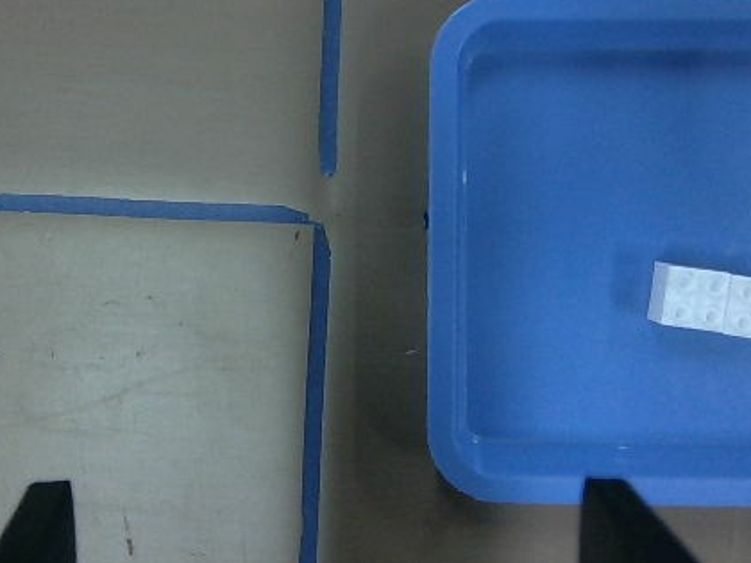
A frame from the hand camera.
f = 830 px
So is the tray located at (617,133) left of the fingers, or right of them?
right
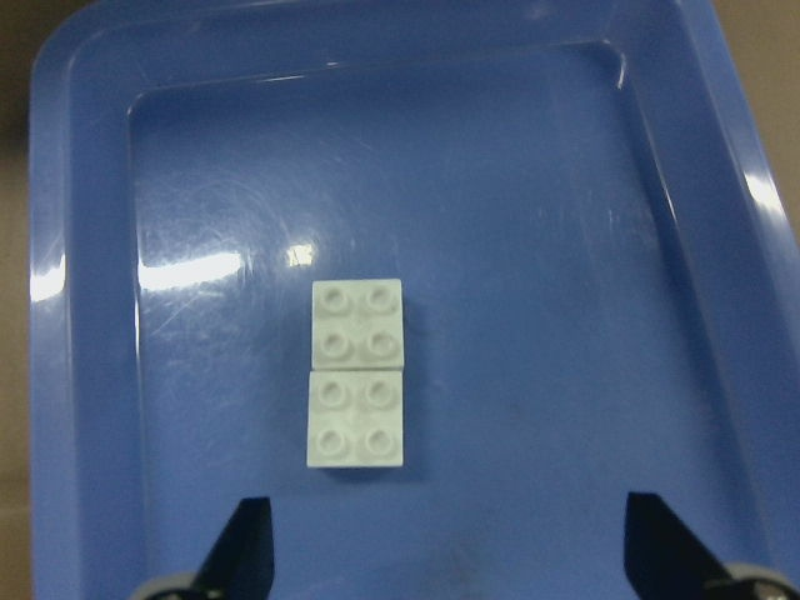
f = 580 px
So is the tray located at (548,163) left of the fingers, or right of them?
right
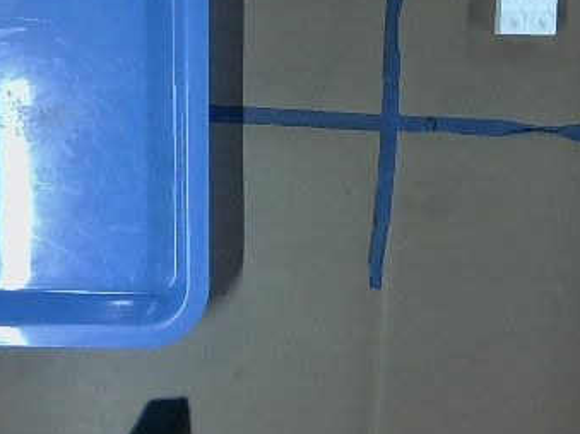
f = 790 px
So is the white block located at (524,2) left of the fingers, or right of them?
right
